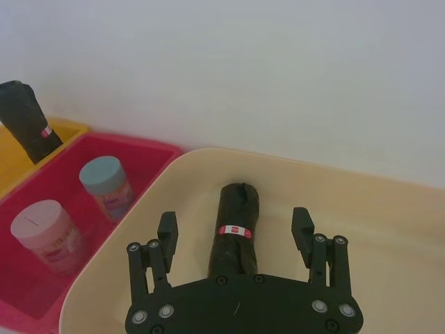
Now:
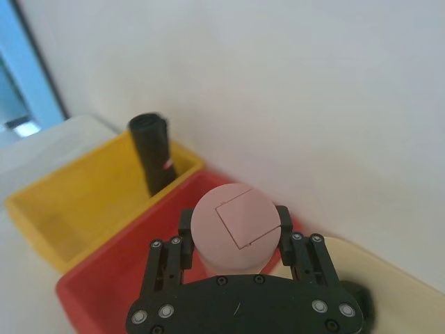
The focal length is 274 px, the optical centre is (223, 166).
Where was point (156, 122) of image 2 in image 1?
[14, 85]
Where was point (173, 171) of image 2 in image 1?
[57, 139]
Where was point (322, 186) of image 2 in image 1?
[183, 103]
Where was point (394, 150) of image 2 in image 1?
[211, 41]
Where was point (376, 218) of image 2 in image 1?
[231, 116]
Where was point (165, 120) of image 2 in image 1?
[28, 86]
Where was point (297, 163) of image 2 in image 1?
[158, 90]
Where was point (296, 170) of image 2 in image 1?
[159, 97]
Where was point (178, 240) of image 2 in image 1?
on the gripper
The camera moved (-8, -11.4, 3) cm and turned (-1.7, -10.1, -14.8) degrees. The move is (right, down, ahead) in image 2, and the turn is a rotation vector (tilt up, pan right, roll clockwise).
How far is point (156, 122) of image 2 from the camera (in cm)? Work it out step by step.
Match in image 1: (14, 85)
Lens distortion: small
Without the rotation = (14, 85) rotated by (1.7, 10.1, 14.8) degrees = (105, 44)
Shift in y = 44 − 122 = -78 px
Pixels from centre = 44 − 166 = -122 px
Depth = (focal length × move down − pixels from centre × move ahead) ÷ shift = (274 × (-11.4) − (-122) × 3) ÷ (-78) = (-3123.6 − (-366)) ÷ (-78) = -2757.6 ÷ (-78) = 35.4 cm
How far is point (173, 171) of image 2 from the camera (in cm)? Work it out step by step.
Match in image 1: (57, 139)
Lens distortion: small
Without the rotation = (57, 139) rotated by (1.7, 10.1, 14.8) degrees = (128, 101)
Shift in y = 101 − 171 = -70 px
Pixels from centre = 101 − 166 = -65 px
Depth = (focal length × move down − pixels from centre × move ahead) ÷ shift = (274 × (-11.4) − (-65) × 3) ÷ (-70) = (-3123.6 − (-195)) ÷ (-70) = -2928.6 ÷ (-70) = 41.8 cm
